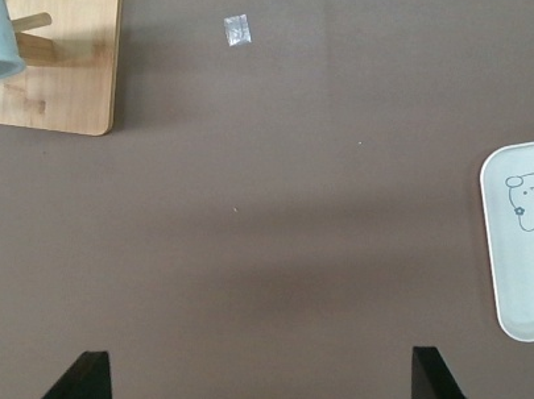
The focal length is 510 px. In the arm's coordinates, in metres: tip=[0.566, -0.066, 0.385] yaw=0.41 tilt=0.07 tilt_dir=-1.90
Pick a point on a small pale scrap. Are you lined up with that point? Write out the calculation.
Small pale scrap: at (237, 33)
Spot straight below the gripper: (305, 174)
Offset right in the image ≈ -0.067 m
Offset up in the image ≈ 0.150 m
Image right, in the arm's axes = (cos(yaw), sin(yaw)) = (cos(0.41), sin(0.41)) = (0.917, 0.399)
Image up, in the arm's axes = (-sin(yaw), cos(yaw)) = (-0.399, 0.917)
Move = offset right × image right + offset up × image up = -0.067 × (0.917, 0.399) + 0.150 × (-0.399, 0.917) = (-0.121, 0.111) m
Target = tip + move = (0.566, -0.066) + (-0.121, 0.111) = (0.445, 0.045) m
Length of the move = √((-0.121)² + 0.111²) = 0.164 m
Lined up (within 0.02 m)? 0.164 ≥ 0.02, so no
